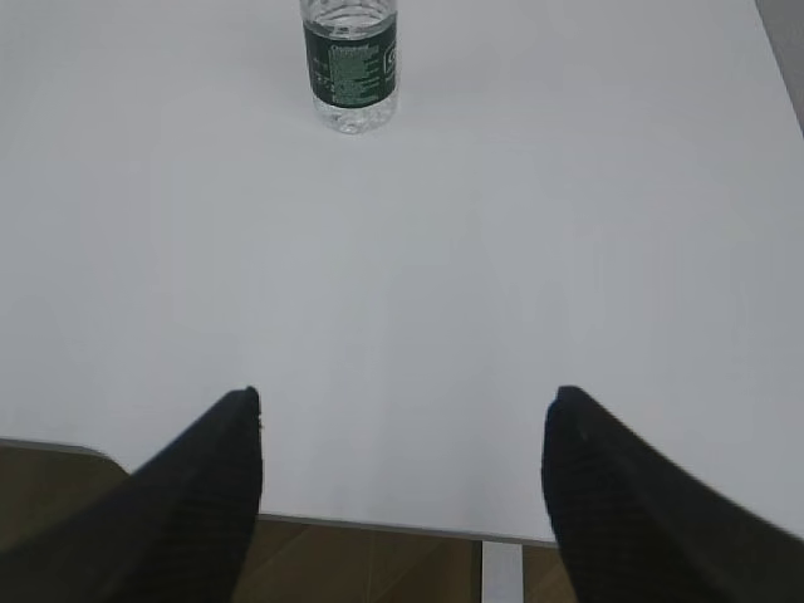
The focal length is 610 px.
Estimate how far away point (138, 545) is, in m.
0.071
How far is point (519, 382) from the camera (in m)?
0.334
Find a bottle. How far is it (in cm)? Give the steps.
Position in the image: (349, 34)
Edge pixels: (308, 67), (396, 66)
Apparent span = √((396 - 308)² + (67 - 66)²) = 88 px
Real span ≈ 5.7 cm
Depth = focal length × real span / apparent span = 610 × 5.7 / 88 = 39.5 cm
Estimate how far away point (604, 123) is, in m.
0.440
